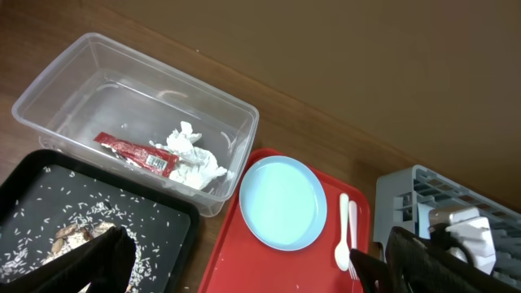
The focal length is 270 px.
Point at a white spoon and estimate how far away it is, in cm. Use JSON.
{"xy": [343, 248], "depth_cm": 52.3}
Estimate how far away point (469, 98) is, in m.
0.540
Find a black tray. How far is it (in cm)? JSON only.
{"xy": [50, 174], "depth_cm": 41.2}
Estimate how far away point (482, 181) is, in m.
0.743
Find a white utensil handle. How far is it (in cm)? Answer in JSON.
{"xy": [353, 208], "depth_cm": 57.4}
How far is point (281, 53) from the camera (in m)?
0.566
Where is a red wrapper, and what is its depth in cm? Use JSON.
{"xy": [152, 159], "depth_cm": 44.3}
